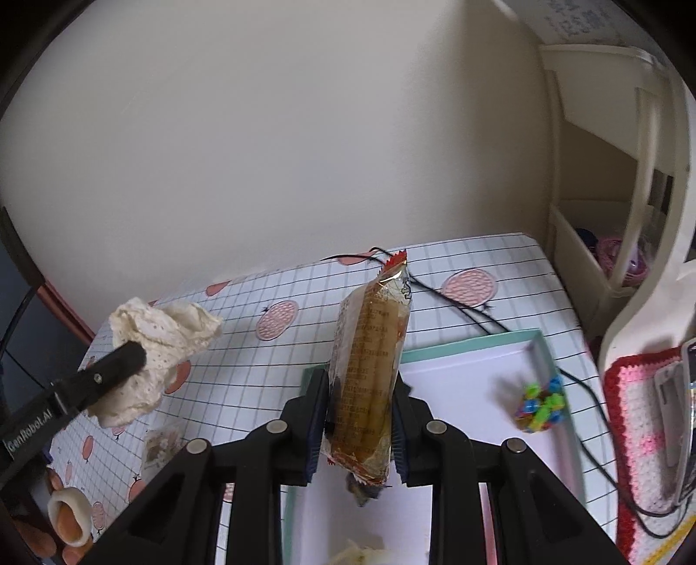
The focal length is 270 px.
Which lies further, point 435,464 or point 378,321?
point 378,321

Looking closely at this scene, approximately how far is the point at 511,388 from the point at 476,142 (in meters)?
0.333

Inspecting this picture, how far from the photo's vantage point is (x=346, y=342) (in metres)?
0.118

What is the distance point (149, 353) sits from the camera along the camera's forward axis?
0.128 metres

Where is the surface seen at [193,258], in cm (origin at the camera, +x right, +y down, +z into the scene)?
(-37.0, -11.1, 53.7)

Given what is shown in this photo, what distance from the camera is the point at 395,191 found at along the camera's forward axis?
0.391m

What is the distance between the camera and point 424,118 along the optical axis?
0.297 m

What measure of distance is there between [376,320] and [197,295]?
505mm

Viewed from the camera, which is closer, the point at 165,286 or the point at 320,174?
the point at 320,174

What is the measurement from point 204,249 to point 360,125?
0.410m

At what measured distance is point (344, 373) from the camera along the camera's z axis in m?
0.107

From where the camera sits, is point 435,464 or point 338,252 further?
point 338,252

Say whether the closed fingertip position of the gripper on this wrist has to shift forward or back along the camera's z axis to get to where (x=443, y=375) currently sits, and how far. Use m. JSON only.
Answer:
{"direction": "forward", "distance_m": 0.101}

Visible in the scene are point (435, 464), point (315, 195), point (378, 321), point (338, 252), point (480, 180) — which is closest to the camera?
point (435, 464)

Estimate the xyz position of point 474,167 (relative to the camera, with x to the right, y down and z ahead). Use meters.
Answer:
(0.185, -0.211, 0.337)

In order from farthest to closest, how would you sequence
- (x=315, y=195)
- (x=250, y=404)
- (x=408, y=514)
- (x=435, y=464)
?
(x=315, y=195) > (x=250, y=404) > (x=408, y=514) > (x=435, y=464)

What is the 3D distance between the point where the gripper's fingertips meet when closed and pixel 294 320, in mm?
235

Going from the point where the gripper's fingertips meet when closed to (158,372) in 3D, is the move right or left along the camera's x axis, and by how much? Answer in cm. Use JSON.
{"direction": "left", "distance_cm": 12.1}

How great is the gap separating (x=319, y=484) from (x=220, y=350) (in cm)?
24.6

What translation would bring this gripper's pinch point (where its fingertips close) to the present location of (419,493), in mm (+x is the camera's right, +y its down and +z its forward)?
(51, 110, 39)

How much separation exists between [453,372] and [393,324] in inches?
5.84

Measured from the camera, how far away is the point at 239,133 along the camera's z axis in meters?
0.331

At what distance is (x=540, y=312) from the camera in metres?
0.240

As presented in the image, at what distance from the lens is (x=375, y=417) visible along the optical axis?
0.097m

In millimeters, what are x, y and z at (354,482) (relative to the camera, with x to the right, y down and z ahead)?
(1, 127, 163)

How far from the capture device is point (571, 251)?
300 mm

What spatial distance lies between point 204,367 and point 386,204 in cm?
38.0
